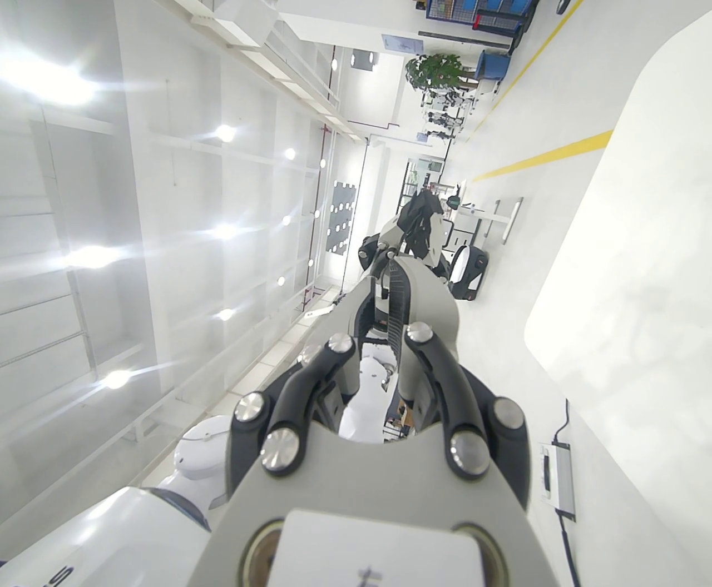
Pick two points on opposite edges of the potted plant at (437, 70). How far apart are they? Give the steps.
Physical size ≈ 106.5 cm
Opposite edges: (405, 72), (462, 70)
Apparent size = √((462 - 405)² + (72 - 70)²) = 57 px
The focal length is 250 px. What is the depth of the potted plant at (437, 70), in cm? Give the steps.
Distance = focal length · physical size / apparent size = 250 · 106.5 / 57 = 467.1 cm
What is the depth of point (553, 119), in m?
2.248
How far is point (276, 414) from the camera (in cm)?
6.6
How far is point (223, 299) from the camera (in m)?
6.038
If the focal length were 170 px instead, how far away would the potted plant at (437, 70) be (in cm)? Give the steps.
Distance = focal length · physical size / apparent size = 170 · 106.5 / 57 = 317.6 cm
